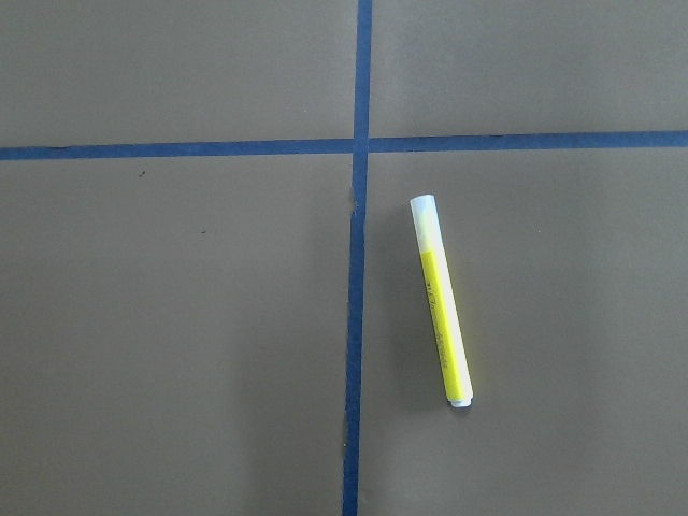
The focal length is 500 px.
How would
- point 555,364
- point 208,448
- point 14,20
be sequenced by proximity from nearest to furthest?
point 555,364, point 208,448, point 14,20

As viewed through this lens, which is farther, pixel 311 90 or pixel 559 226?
pixel 311 90

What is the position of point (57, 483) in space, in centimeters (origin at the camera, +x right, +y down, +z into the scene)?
(-20.4, 16.1, 35.0)

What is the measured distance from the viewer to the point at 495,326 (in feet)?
1.03

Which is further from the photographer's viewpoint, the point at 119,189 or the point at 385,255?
the point at 119,189

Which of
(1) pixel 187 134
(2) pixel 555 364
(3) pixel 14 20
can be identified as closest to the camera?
(2) pixel 555 364

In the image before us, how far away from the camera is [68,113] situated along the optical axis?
37.6cm

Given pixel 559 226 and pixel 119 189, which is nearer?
pixel 559 226

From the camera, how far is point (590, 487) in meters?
0.30

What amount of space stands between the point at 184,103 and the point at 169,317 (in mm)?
155

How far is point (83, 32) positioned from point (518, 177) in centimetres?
34.1

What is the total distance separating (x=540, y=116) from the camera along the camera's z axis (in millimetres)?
322

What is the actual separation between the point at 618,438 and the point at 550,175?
16.6 cm

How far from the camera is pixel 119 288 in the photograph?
1.171 ft

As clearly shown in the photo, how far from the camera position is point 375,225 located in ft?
1.09

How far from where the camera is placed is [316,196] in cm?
34.0

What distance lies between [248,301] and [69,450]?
168 millimetres

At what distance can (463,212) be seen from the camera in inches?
12.77

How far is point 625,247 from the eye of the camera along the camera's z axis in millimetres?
308

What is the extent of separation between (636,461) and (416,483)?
0.13 metres

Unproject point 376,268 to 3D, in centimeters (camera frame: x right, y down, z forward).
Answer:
(2.1, 0.8, 33.0)

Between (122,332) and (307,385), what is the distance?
140mm

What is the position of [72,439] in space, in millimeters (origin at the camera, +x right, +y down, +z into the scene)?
(-193, 130, 351)
